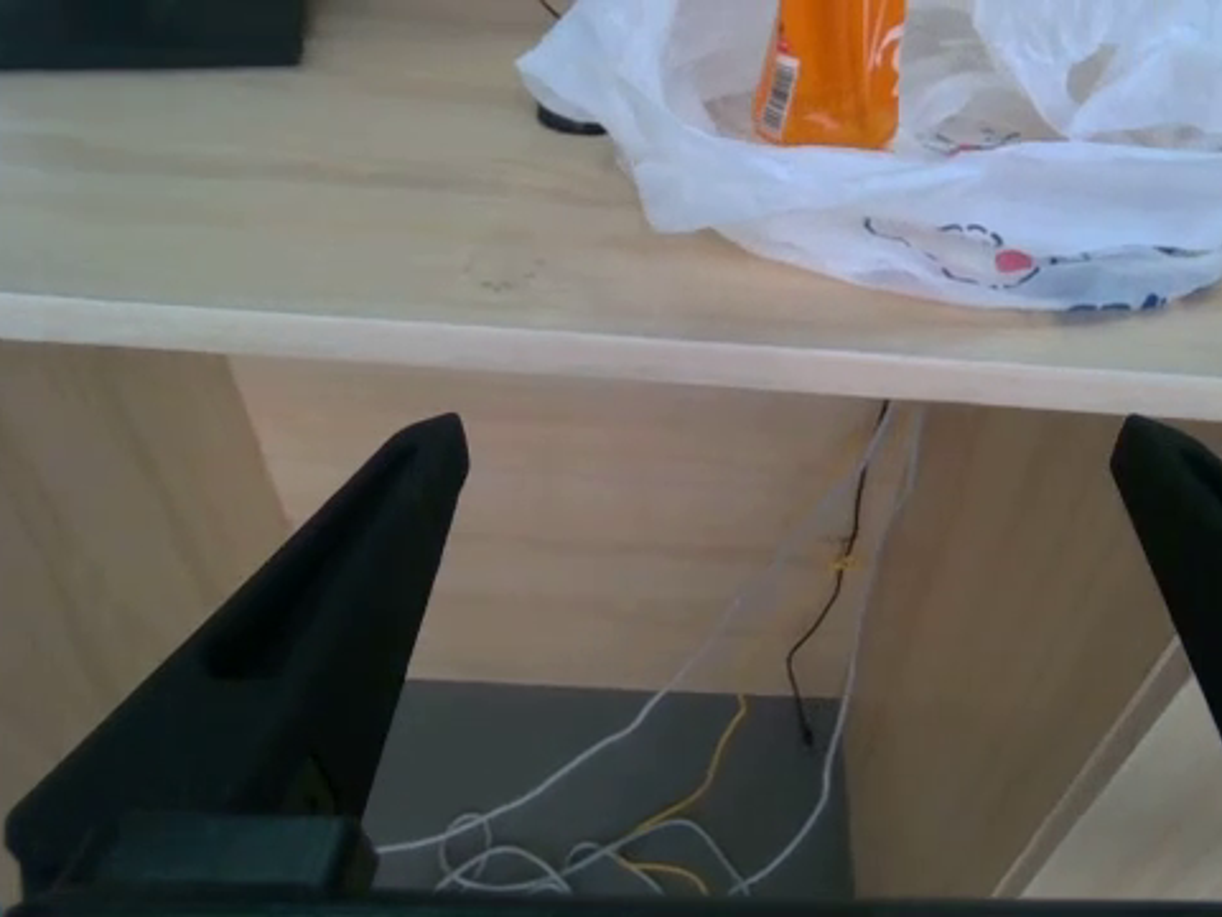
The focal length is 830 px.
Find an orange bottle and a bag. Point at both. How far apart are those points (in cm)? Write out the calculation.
Orange bottle: at (828, 87), depth ≈ 35.1 cm
Bag: at (1118, 123), depth ≈ 38.0 cm
Gap in the image plane ≈ 13.8 cm
Depth gap = 38.0 − 35.1 = 2.9 cm
Straight-line distance = √(gap in the image plane² + depth gap²) = √(13.8² + 2.9²) = 14.1 cm
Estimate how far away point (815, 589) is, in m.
1.042
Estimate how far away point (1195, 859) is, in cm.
55.6
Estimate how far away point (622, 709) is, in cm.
117.5
